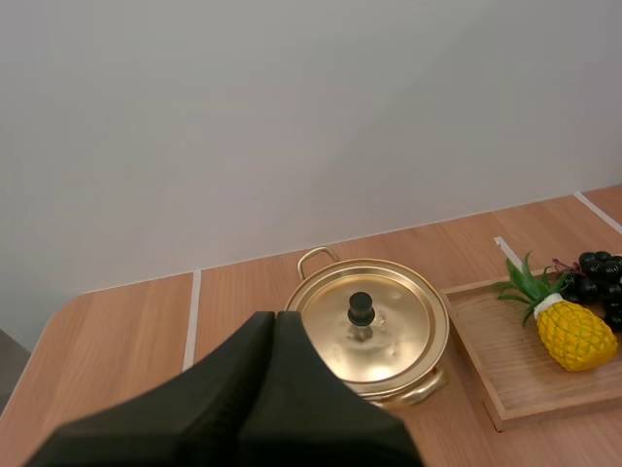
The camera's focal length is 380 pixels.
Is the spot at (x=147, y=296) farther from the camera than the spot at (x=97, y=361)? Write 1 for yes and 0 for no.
1
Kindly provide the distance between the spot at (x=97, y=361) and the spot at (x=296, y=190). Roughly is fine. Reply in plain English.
roughly 0.34 metres
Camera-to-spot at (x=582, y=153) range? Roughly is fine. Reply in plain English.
Depth: 0.55 metres.
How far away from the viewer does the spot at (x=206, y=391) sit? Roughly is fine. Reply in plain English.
Around 0.07 metres.
